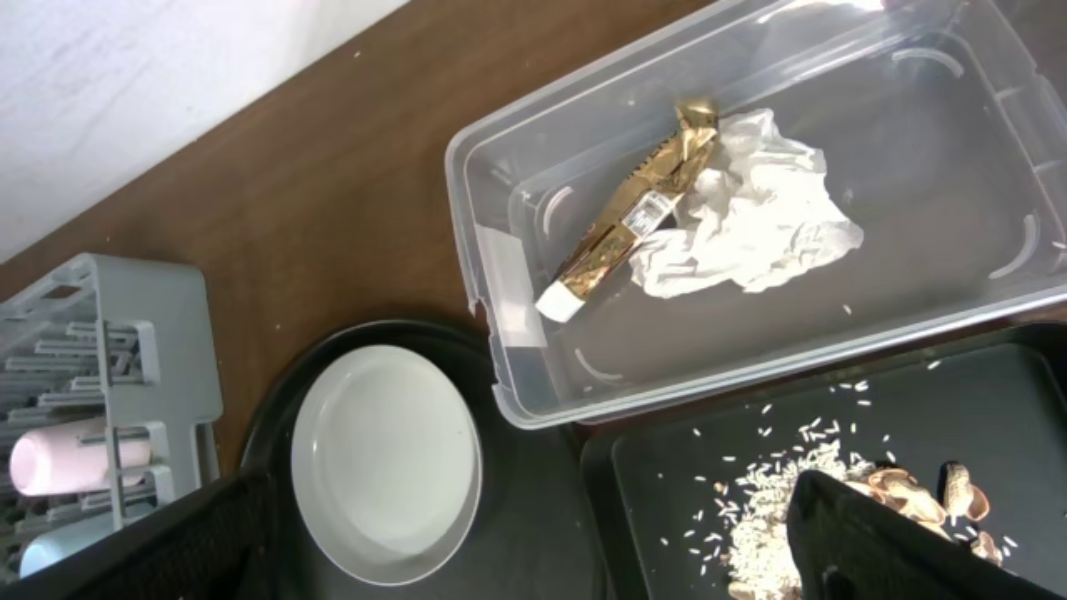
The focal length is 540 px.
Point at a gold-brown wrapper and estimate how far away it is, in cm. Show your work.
Location: (661, 180)
Edge pixels: (575, 293), (712, 109)
Span in the image = sqrt((712 - 575)^2 + (293 - 109)^2) = 229 px
True span: about 14.5 cm
Depth = focal length * true span / span in the image = 540 * 14.5 / 229 = 34.2 cm
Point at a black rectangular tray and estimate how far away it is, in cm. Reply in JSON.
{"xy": [972, 410], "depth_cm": 29.7}
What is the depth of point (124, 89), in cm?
51.7
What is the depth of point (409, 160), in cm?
48.0
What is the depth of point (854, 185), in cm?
33.1
